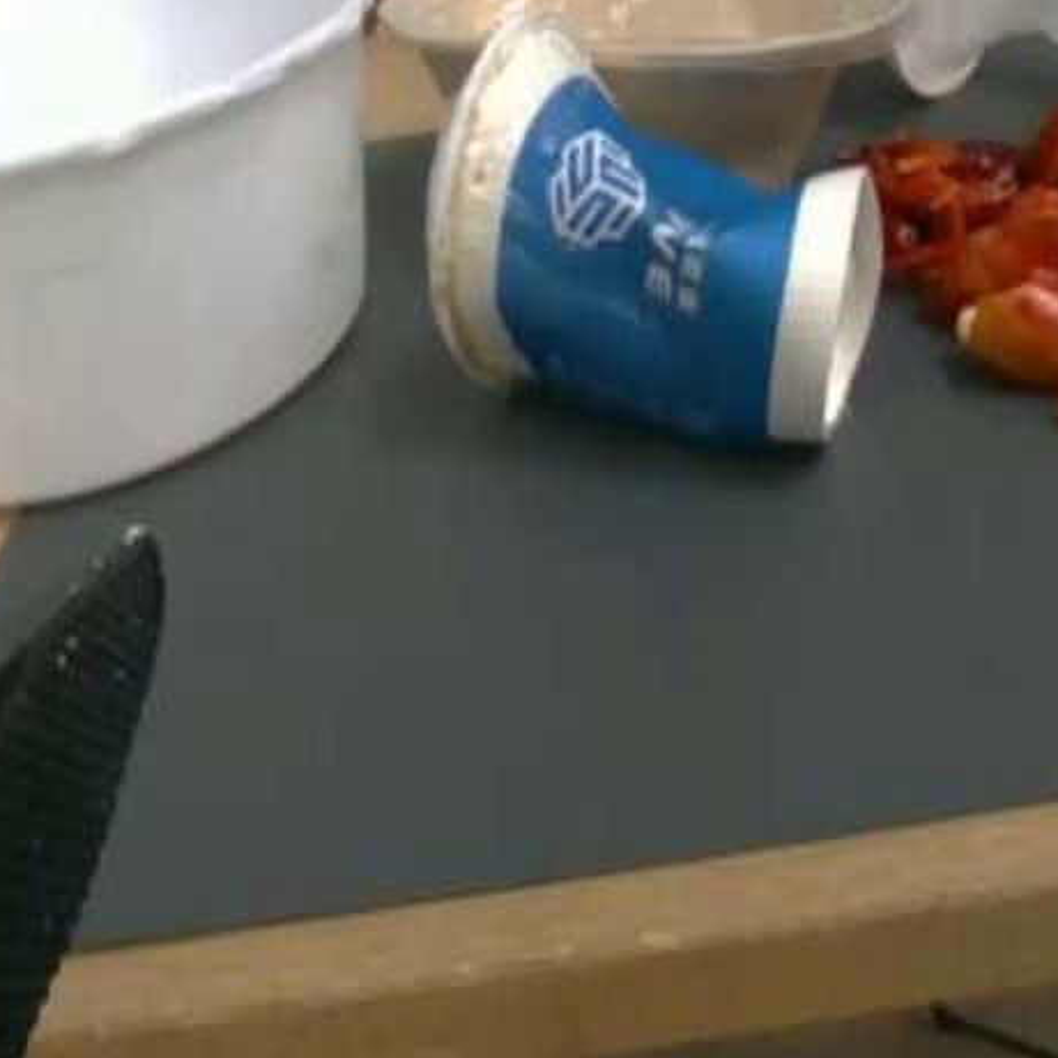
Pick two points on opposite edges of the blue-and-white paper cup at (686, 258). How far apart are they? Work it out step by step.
Physical size ≈ 12.9 cm
Edges: (432, 174), (871, 320)
Apparent size = √((871 − 432)² + (320 − 174)²) = 463 px
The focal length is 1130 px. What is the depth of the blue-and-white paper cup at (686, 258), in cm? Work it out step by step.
Depth = focal length × physical size ÷ apparent size = 1130 × 12.9 ÷ 463 = 31.5 cm
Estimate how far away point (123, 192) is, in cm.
31.1
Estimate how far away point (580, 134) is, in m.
0.309
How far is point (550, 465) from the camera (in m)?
0.335
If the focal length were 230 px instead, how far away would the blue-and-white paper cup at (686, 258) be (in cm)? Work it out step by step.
Depth = focal length × physical size ÷ apparent size = 230 × 12.9 ÷ 463 = 6.4 cm
